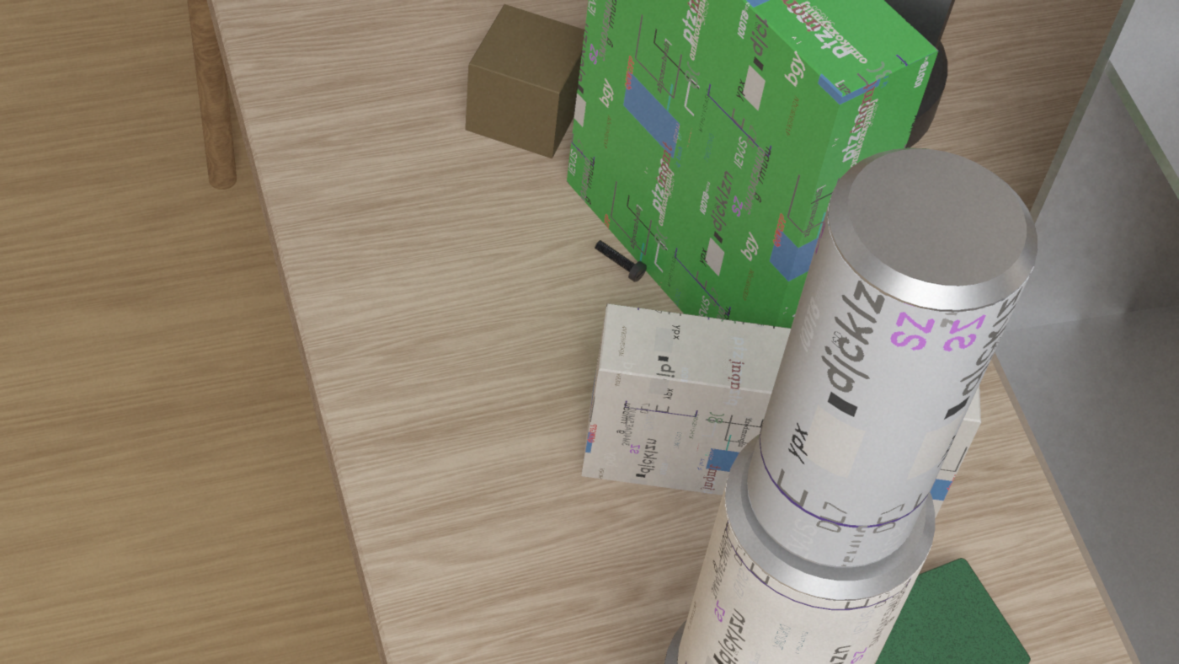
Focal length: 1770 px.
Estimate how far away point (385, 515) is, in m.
0.849
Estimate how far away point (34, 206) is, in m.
1.750
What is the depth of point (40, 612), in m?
1.488
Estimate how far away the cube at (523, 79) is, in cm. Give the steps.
Real span ≈ 7.4 cm
Endpoints: (503, 142), (545, 17)
Span in pixels = √((545 − 503)² + (142 − 17)²) = 132 px
Depth = focal length × real span ÷ span in pixels = 1770 × 7.4 ÷ 132 = 99.2 cm
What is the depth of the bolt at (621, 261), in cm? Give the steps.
Real span ≈ 3.2 cm
Endpoints: (596, 244), (643, 275)
Span in pixels = √((643 − 596)² + (275 − 244)²) = 56 px
Depth = focal length × real span ÷ span in pixels = 1770 × 3.2 ÷ 56 = 101.1 cm
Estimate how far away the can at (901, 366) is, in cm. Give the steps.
Real span ≈ 5.2 cm
Endpoints: (794, 316), (972, 399)
Span in pixels = √((972 − 794)² + (399 − 316)²) = 196 px
Depth = focal length × real span ÷ span in pixels = 1770 × 5.2 ÷ 196 = 47.0 cm
